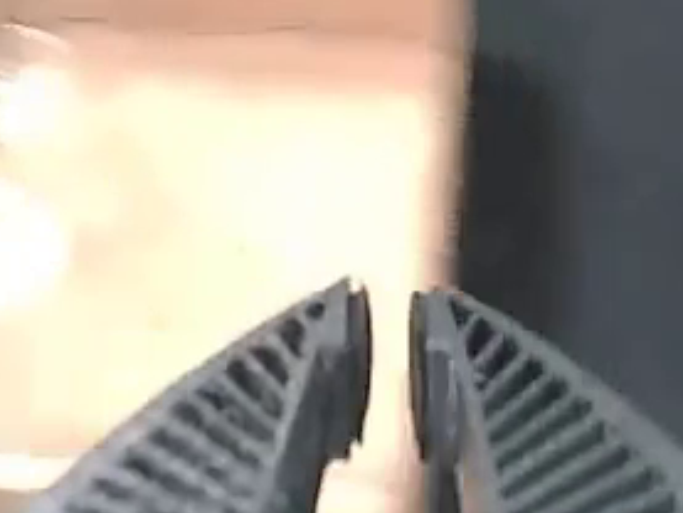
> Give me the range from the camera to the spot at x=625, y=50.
about 28.8 centimeters
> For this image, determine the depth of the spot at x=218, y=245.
about 28.1 centimeters
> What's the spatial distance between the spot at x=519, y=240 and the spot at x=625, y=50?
about 6.2 centimeters
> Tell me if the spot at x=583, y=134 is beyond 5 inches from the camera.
yes
